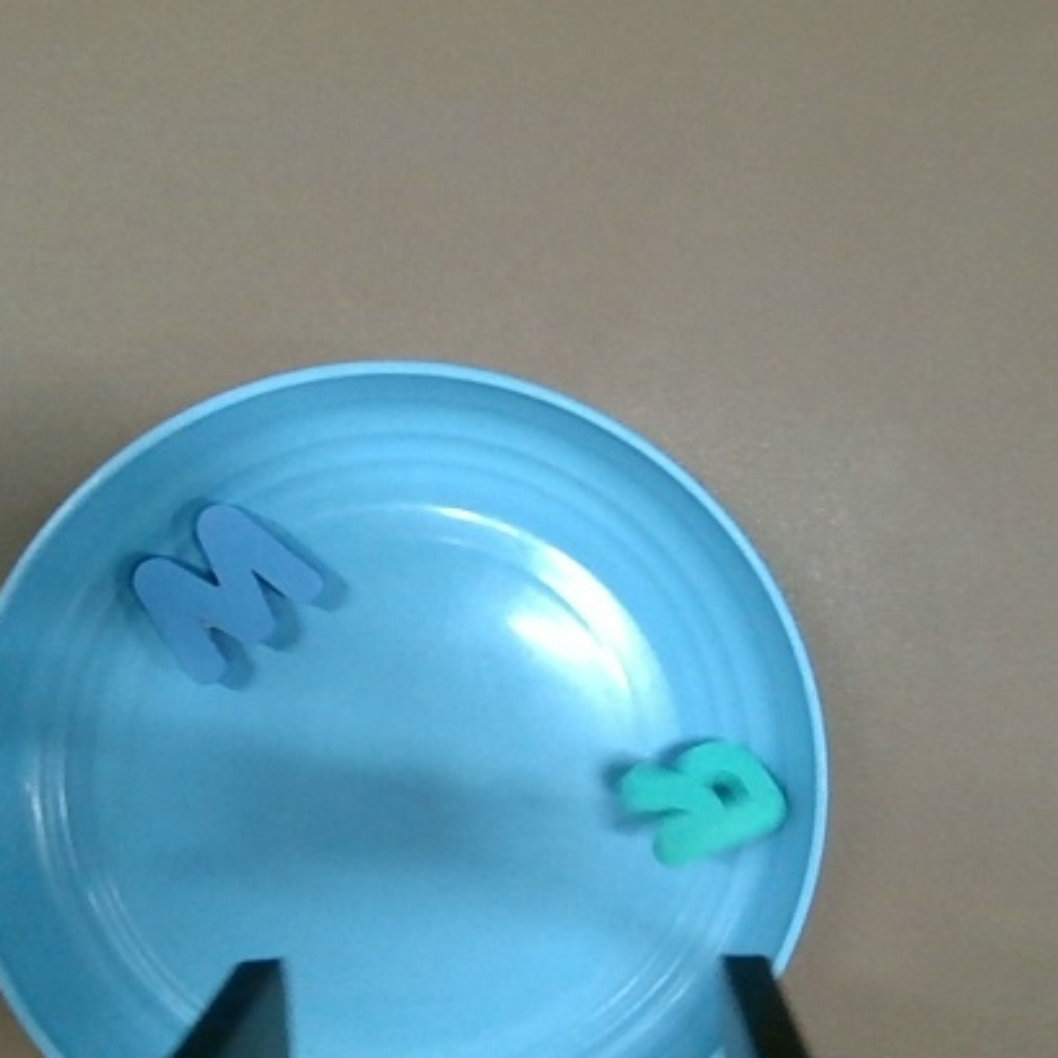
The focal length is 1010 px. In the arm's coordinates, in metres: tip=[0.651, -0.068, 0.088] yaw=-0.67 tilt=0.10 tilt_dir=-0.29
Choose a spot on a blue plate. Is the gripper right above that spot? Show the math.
Blue plate: at (385, 810)
Spot straight below the gripper: (492, 837)
Offset right in the image ≈ -0.027 m
Offset up in the image ≈ 0.008 m
Image right, in the arm's axes = (cos(yaw), sin(yaw)) = (cos(-0.67), sin(-0.67)) = (0.784, -0.621)
Image up, in the arm's axes = (-sin(yaw), cos(yaw)) = (0.621, 0.784)
Move = offset right · image right + offset up · image up = -0.027 · (0.784, -0.621) + 0.008 · (0.621, 0.784) = (-0.016, 0.023) m
Target = tip + move = (0.651, -0.068) + (-0.016, 0.023) = (0.635, -0.045) m
Length of the move = √((-0.016)² + 0.023²) = 0.028 m
Lined up (within 0.02 m)? 0.028 ≥ 0.02, so no
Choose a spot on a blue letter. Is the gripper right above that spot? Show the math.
Blue letter: at (188, 608)
Spot straight below the gripper: (492, 837)
Offset right in the image ≈ -0.069 m
Offset up in the image ≈ 0.060 m
Image right, in the arm's axes = (cos(yaw), sin(yaw)) = (cos(-0.67), sin(-0.67)) = (0.784, -0.621)
Image up, in the arm's axes = (-sin(yaw), cos(yaw)) = (0.621, 0.784)
Move = offset right · image right + offset up · image up = -0.069 · (0.784, -0.621) + 0.060 · (0.621, 0.784) = (-0.017, 0.090) m
Target = tip + move = (0.651, -0.068) + (-0.017, 0.090) = (0.634, 0.022) m
Length of the move = √((-0.017)² + 0.090²) = 0.092 m
Lined up (within 0.02 m)? 0.092 ≥ 0.02, so no
